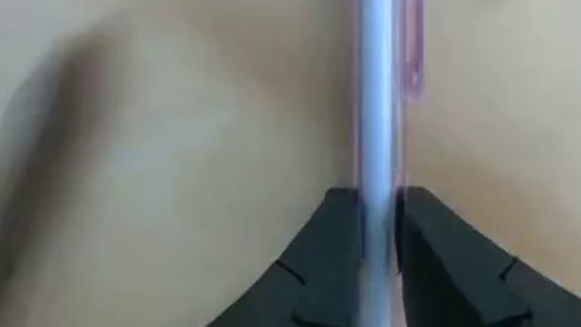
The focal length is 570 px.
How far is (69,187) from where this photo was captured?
4.55 inches

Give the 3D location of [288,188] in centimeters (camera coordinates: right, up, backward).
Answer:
(0.0, -0.5, -11.9)

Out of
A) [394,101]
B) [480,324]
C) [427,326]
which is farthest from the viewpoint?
[394,101]

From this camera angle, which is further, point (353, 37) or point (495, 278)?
point (353, 37)

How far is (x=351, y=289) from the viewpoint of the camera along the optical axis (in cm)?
6.8

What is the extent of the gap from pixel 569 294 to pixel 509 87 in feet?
0.21

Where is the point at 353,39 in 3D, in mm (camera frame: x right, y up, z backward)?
(13, 24, -110)

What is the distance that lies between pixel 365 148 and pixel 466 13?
4.0 cm

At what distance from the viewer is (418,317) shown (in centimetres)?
8.6

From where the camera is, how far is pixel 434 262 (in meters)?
0.08

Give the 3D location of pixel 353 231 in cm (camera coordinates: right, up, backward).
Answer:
(1.0, -1.0, -8.6)

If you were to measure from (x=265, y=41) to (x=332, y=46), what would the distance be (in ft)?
0.04

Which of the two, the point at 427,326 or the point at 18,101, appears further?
the point at 18,101

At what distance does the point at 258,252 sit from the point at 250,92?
0.108ft

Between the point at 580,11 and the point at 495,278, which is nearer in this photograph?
the point at 495,278

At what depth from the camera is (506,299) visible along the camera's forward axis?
6.4cm

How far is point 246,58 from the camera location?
11.7cm

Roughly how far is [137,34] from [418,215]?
0.07 m

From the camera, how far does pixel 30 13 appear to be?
114 millimetres

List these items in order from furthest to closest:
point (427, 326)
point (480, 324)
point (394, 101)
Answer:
1. point (394, 101)
2. point (427, 326)
3. point (480, 324)

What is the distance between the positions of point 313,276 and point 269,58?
2.30 inches

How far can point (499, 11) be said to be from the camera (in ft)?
0.39

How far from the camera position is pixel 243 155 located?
0.388ft
